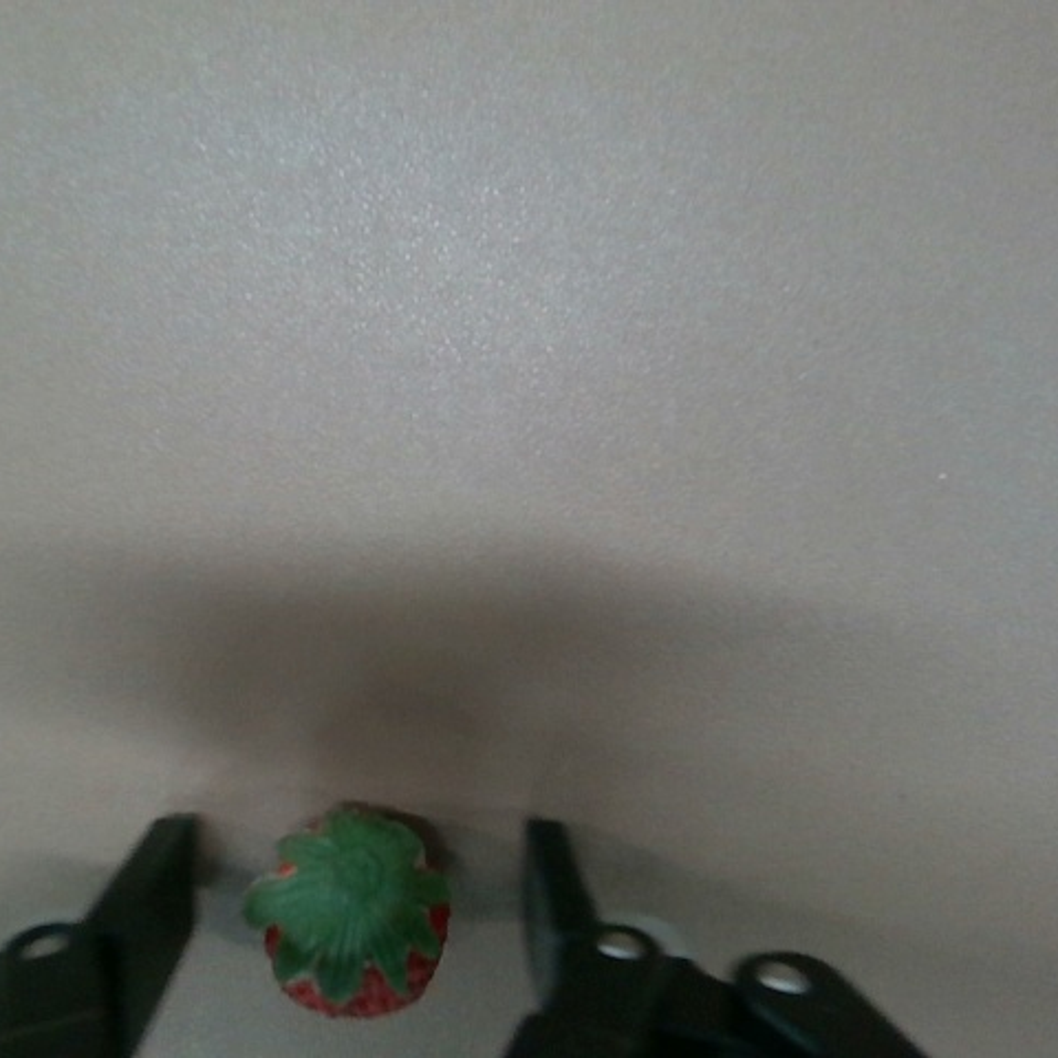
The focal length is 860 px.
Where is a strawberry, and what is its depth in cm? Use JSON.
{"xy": [351, 909], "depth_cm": 13.2}
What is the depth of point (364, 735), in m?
0.149
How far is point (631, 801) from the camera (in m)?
0.149
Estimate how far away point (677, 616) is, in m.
0.145
